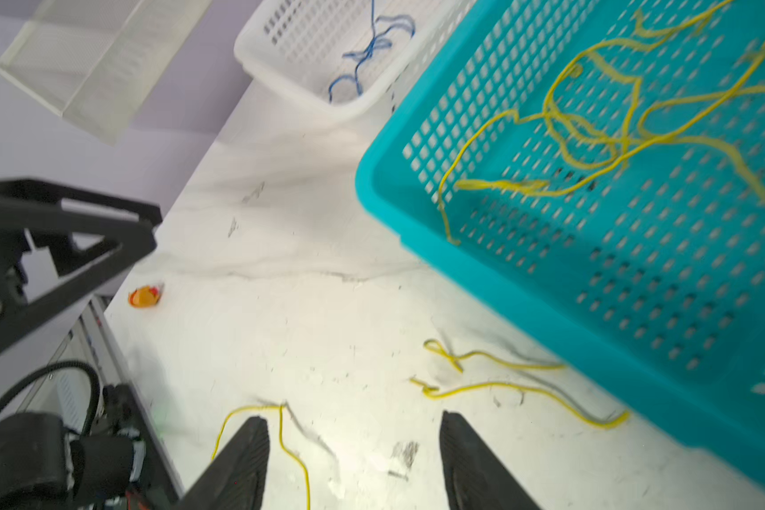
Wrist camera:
how far left-right is the white basket at pixel (295, 39) relative to the hand
a: 6.8 centimeters to the left
b: 6.8 centimeters to the right
=> a
How far is it from the fingertips to the teal basket at pixel (636, 269)?
a: 23.0 centimeters
b: 13.1 centimeters
c: 40.2 centimeters
d: 7.5 centimeters
=> a
Tool tip moves 60 centimeters along its heading. Still short of the white basket at pixel (295, 39) afterwards?
a: No
b: Yes
=> a
Determine the vertical component, in the gripper camera image, of the white basket at pixel (295, 39)'s offset from the gripper's pointing line.
a: 15.1 centimeters down
b: 15.1 centimeters up
=> b
